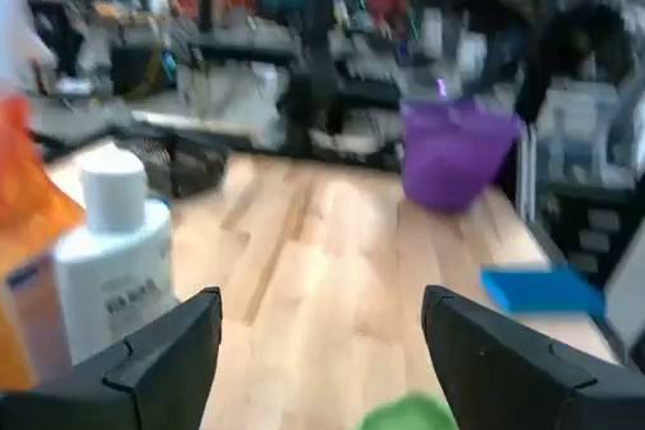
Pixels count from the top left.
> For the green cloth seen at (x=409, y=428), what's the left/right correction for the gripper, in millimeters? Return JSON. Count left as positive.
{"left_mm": -70}
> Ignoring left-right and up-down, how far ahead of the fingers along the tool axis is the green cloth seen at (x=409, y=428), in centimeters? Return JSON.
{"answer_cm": 11.3}
